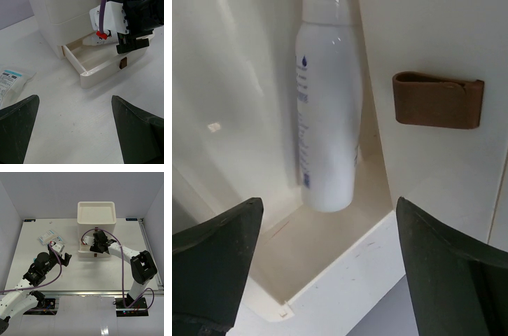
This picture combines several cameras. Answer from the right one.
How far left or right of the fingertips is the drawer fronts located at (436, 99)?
right 0.05 metres
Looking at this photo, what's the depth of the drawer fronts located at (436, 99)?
~0.11 metres
